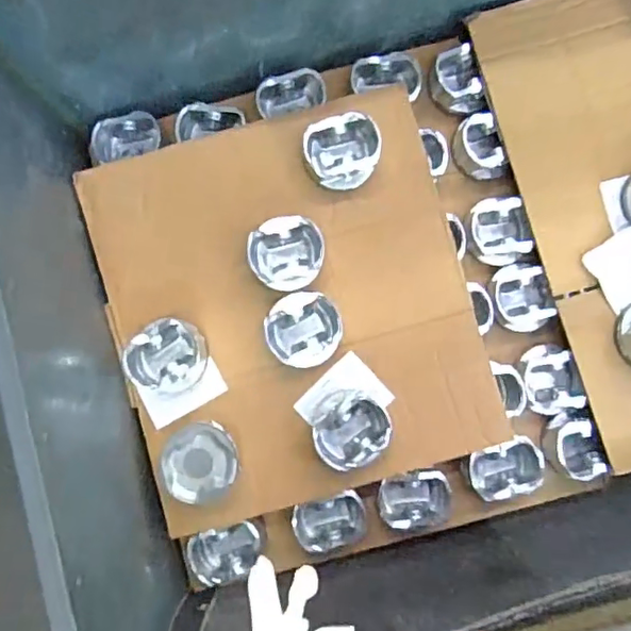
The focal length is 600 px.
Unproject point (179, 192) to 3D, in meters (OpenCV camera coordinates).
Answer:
(-0.182, -0.165, 0.800)

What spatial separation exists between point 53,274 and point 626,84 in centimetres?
77.9

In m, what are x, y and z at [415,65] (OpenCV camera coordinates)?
(0.139, -0.347, 0.840)

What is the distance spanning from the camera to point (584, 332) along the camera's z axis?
811mm

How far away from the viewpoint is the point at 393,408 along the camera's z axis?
0.814 m

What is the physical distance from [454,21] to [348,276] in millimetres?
389

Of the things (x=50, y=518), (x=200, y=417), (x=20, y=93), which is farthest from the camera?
(x=200, y=417)

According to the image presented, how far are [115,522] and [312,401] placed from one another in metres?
0.277

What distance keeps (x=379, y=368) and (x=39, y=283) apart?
433 mm

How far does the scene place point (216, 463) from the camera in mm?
737

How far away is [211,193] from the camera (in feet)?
2.615

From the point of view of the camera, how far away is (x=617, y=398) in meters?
0.807

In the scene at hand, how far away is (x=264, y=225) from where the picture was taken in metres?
0.774

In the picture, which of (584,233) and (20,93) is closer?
(20,93)

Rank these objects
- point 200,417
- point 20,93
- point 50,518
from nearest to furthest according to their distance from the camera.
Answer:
point 50,518 < point 20,93 < point 200,417

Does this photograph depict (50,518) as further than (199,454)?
No

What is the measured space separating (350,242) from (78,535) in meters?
0.477

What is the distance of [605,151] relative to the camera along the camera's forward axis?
0.827 m

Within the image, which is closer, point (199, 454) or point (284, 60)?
point (199, 454)

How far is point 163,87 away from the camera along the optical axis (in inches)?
31.41

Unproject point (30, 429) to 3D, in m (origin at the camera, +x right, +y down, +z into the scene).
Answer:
(-0.248, 0.099, 0.521)

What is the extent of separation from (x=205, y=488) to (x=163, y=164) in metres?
0.421

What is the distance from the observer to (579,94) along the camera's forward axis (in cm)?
82.6
